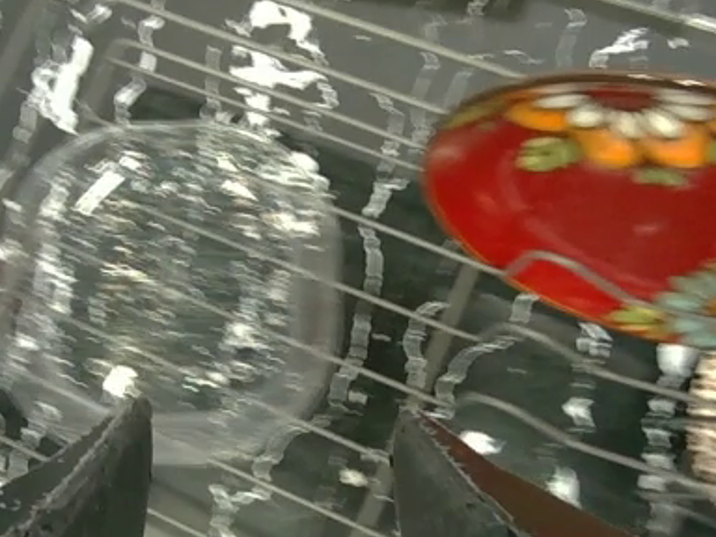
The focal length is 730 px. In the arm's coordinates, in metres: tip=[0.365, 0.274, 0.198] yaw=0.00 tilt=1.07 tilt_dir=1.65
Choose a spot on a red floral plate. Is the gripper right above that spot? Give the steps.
Red floral plate: pixel (707, 200)
Spot straight below the gripper: (327, 448)
Offset right in the image ≈ 0.125 m
Offset up in the image ≈ 0.070 m
Image right, in the arm's axes = (cos(yaw), sin(yaw)) = (cos(0.00), sin(0.00)) = (1.000, 0.000)
Image up, in the arm's axes = (-sin(yaw), cos(yaw)) = (0.000, 1.000)
Move = offset right · image right + offset up · image up = 0.125 · (1.000, 0.000) + 0.070 · (0.000, 1.000) = (0.125, 0.070) m
Target = tip + move = (0.365, 0.274) + (0.125, 0.070) = (0.490, 0.344) m
Distance to move = √(0.125² + 0.070²) = 0.143 m
Lined up (within 0.02 m)? 0.143 ≥ 0.02, so no
